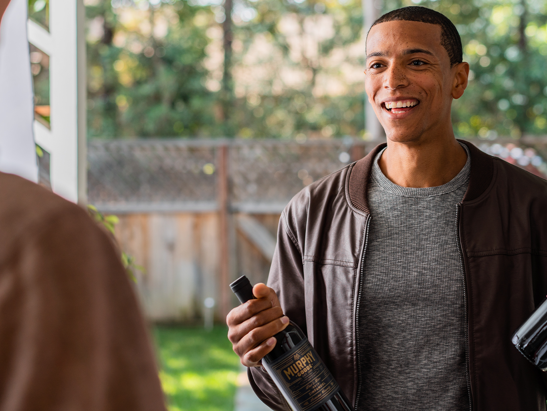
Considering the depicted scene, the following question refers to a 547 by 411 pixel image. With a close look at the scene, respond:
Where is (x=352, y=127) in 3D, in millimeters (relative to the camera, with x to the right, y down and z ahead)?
(1244, -1221, 9159)

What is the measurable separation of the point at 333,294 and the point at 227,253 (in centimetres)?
406

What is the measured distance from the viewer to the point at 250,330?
109 cm

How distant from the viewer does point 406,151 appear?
4.25 ft

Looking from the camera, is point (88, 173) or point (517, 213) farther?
point (88, 173)

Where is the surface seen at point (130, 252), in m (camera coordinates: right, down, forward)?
(-1.29, 0.43, 5.44)

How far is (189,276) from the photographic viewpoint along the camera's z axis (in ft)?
17.6

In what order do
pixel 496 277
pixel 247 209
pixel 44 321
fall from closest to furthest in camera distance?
pixel 44 321, pixel 496 277, pixel 247 209

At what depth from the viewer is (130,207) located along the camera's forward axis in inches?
215

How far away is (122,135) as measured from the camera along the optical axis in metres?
9.02

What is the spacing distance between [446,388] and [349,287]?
0.91ft

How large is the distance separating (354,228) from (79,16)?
1.14 m

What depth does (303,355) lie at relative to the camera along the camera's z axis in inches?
40.5

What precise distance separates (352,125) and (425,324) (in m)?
8.15

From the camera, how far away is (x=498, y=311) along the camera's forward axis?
1147mm

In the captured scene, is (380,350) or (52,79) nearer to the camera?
(380,350)

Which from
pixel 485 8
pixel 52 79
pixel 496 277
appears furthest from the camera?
pixel 485 8

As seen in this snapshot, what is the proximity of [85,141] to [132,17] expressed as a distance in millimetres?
7713

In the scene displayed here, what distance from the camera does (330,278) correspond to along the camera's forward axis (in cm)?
127

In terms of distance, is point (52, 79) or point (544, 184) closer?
point (544, 184)

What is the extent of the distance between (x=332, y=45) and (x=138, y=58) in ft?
9.60

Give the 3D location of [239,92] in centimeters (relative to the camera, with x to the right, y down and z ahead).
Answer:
(-51, -173, 908)

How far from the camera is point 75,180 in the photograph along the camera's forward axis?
1.81 metres
